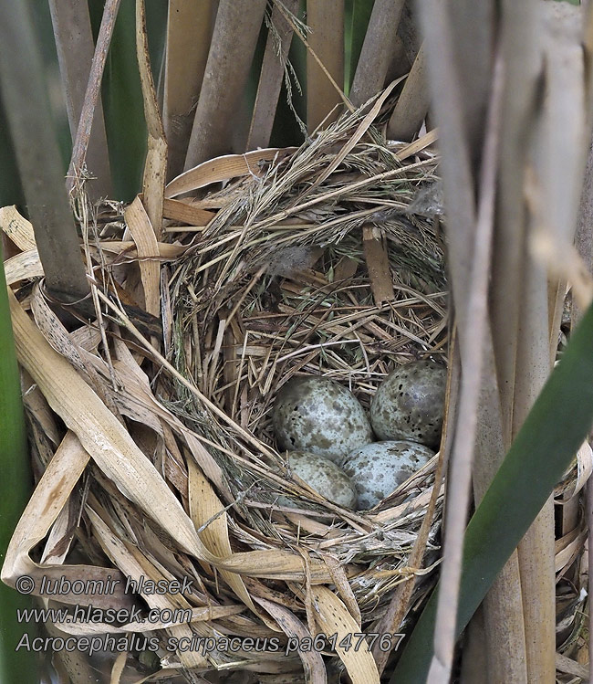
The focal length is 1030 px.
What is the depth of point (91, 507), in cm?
15.4
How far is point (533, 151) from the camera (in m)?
0.087
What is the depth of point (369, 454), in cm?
19.4
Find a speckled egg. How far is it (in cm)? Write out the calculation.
Position in the image: (319, 418)
Edges: (274, 403), (372, 436)
Span in pixels = √((372 - 274)² + (436 - 403)²) = 103 px
True span ≈ 2.0 cm
Depth = focal length × true span / span in pixels = 1030 × 2.0 / 103 = 20.0 cm
